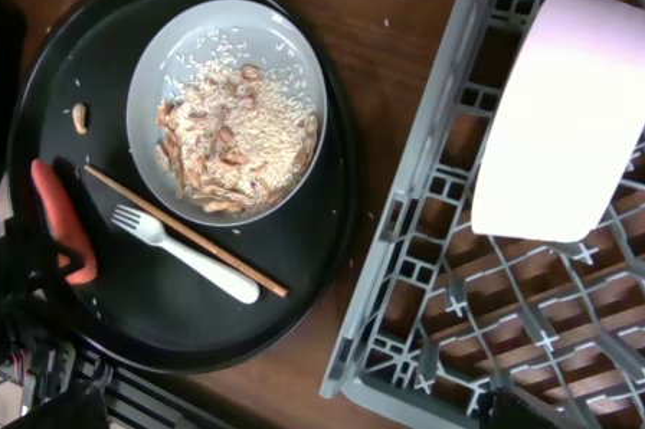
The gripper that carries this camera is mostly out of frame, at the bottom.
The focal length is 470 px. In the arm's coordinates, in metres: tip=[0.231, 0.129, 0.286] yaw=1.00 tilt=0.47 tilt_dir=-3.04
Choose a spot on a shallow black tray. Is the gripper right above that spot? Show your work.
Shallow black tray: at (172, 326)
Going straight down, the gripper lands at: (408, 262)
Error right in the picture ≈ -0.222 m
Error up in the picture ≈ -0.071 m
Picture right, in the arm's axes = (cos(yaw), sin(yaw)) = (cos(1.00), sin(1.00)) = (0.540, 0.841)
Picture up, in the arm's axes = (-sin(yaw), cos(yaw)) = (-0.841, 0.540)
Move = error right · picture right + error up · picture up = -0.222 · (0.540, 0.841) + (-0.071) · (-0.841, 0.540) = (-0.060, -0.225) m
New position = tip + move = (0.231, 0.129) + (-0.060, -0.225) = (0.171, -0.096) m
Distance to move = √((-0.060)² + (-0.225)²) = 0.233 m
Lined up (within 0.02 m)? 0.233 ≥ 0.02, so no
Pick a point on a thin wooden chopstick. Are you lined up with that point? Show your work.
Thin wooden chopstick: at (167, 219)
Going straight down, the gripper lands at: (408, 262)
Error right in the picture ≈ -0.221 m
Error up in the picture ≈ 0.031 m
Picture right, in the arm's axes = (cos(yaw), sin(yaw)) = (cos(1.00), sin(1.00)) = (0.540, 0.841)
Picture up, in the arm's axes = (-sin(yaw), cos(yaw)) = (-0.841, 0.540)
Move = error right · picture right + error up · picture up = -0.221 · (0.540, 0.841) + 0.031 · (-0.841, 0.540) = (-0.145, -0.169) m
New position = tip + move = (0.231, 0.129) + (-0.145, -0.169) = (0.086, -0.040) m
Distance to move = √((-0.145)² + (-0.169)²) = 0.223 m
Lined up (within 0.02 m)? 0.223 ≥ 0.02, so no
